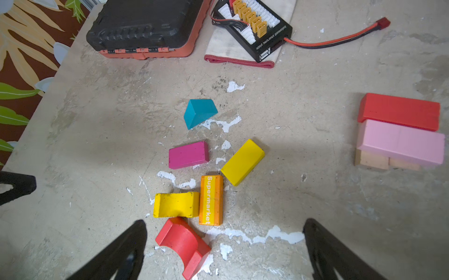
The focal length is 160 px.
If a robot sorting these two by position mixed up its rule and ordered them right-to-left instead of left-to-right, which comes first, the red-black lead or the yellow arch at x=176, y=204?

The red-black lead

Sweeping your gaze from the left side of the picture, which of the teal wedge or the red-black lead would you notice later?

The red-black lead

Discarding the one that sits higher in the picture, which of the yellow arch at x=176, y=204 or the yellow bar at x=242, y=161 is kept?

The yellow arch

